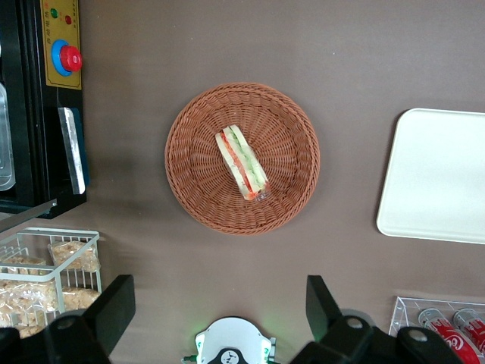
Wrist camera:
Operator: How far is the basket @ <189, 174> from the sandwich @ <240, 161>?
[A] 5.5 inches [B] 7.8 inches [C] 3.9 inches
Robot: [A] 5.5 inches
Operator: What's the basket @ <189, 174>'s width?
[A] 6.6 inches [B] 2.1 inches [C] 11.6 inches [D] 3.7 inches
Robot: [C] 11.6 inches
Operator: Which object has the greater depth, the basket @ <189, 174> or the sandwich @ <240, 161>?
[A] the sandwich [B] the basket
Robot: [B] the basket
